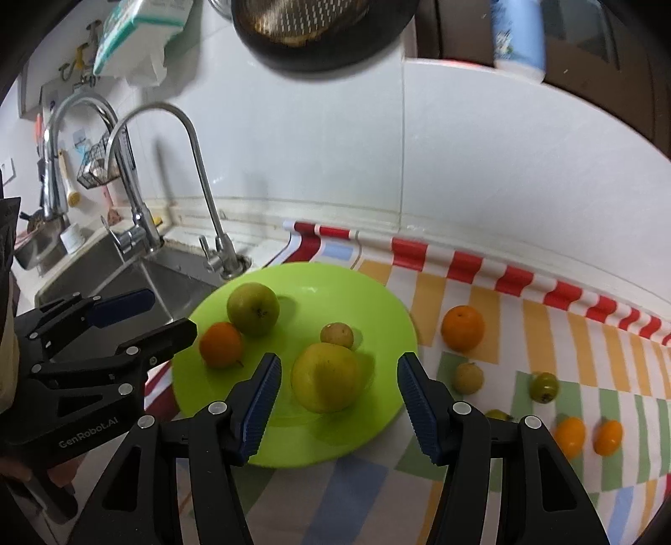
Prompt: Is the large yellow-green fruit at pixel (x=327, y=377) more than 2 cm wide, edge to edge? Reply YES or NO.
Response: YES

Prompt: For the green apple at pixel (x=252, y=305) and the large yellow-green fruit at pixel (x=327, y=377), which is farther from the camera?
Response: the green apple

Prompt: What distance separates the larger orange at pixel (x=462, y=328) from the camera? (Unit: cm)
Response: 20.1 cm

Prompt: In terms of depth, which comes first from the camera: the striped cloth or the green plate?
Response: the striped cloth

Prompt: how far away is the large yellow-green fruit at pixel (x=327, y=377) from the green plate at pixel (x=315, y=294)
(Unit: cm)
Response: 12.8 cm

